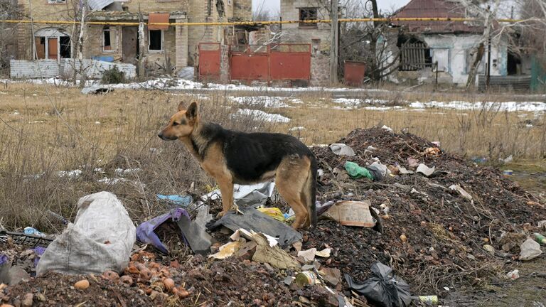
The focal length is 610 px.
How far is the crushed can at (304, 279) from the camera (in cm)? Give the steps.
Endpoints: (295, 278), (316, 278)
Actual size ≈ 16.2 cm
Apparent size = 316 - 295 = 21 px
Distance from the camera = focal length · actual size / apparent size = 610 · 16.2 / 21 = 470.6 cm
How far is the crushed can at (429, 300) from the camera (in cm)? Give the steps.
Endpoints: (418, 299), (438, 298)
Actual size ≈ 17.0 cm
Apparent size = √((438 - 418)² + (299 - 298)²) = 20 px
Distance from the camera = focal length · actual size / apparent size = 610 · 17.0 / 20 = 518.5 cm
